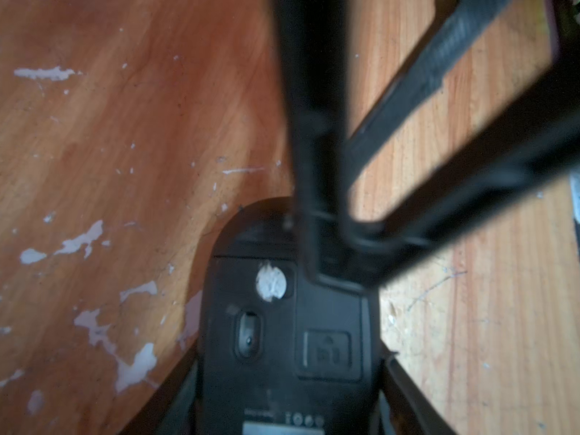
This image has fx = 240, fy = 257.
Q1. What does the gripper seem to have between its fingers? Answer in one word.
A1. Mouse

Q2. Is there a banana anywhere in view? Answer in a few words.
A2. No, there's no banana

Q3. What's the distance from my viewpoint to the upturned mouse at x=286, y=358?
A3. Close to 73 mm.

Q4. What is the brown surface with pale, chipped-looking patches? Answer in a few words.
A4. A worn wooden surface

